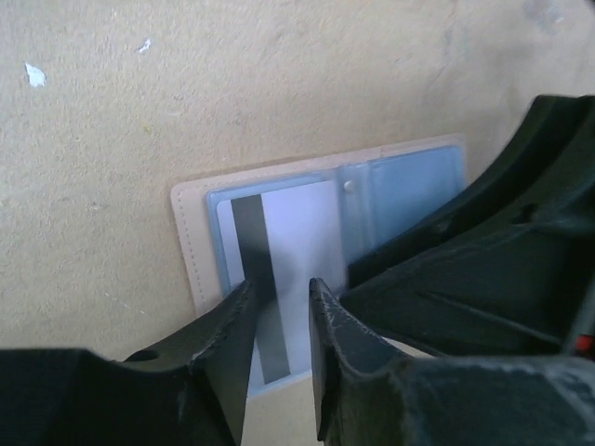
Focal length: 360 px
Along the camera's viewing axis, pixel (438, 261) is 132 mm out.
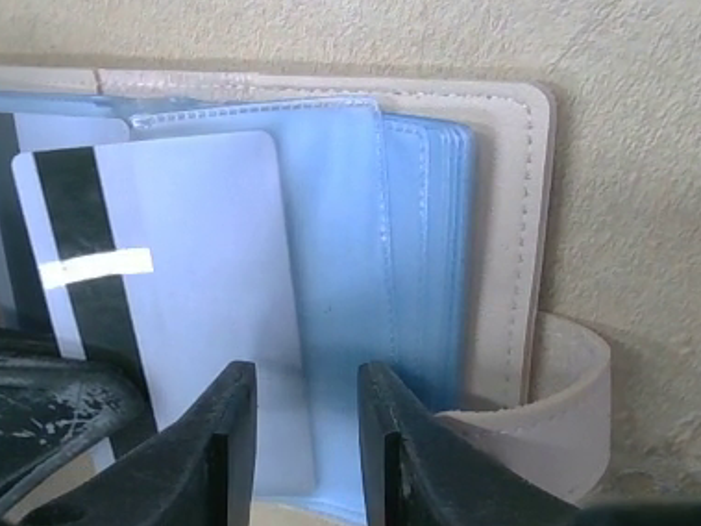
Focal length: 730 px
Along the camera's viewing axis, pixel (637, 463) is 136 mm out.
